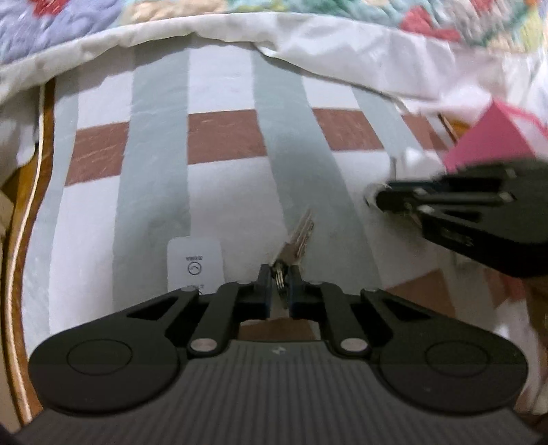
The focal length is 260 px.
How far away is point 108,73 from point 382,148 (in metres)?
0.31

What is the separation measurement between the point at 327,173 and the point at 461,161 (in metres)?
0.17

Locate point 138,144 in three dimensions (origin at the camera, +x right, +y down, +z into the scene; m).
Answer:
(-0.131, -0.064, 0.213)

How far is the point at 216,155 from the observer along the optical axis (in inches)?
8.63

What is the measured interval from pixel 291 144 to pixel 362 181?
7.6 centimetres

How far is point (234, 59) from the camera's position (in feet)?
0.81

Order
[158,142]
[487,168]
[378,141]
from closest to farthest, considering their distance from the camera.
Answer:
[487,168] → [158,142] → [378,141]

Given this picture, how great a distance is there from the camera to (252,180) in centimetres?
21.1

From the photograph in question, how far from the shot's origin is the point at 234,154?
0.729ft

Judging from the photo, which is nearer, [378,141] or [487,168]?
[487,168]

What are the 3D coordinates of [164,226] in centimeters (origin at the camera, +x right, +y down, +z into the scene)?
(-8.3, 1.1, 18.0)

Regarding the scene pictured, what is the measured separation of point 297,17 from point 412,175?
0.20m

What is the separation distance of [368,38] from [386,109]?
0.10 meters

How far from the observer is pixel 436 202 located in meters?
0.14

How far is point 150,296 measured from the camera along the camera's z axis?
154 mm

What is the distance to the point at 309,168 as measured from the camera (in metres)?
0.23

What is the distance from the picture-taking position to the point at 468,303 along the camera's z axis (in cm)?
18.1

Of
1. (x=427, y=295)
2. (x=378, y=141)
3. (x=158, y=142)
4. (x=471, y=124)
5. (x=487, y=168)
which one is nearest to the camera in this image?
(x=487, y=168)

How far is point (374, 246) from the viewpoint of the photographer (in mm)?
197

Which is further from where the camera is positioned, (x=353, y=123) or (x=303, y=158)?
(x=353, y=123)

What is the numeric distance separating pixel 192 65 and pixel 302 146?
0.15 metres

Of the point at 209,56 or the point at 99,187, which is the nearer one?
the point at 99,187

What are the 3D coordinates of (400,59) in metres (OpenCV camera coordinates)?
(0.160, -0.196, 0.259)
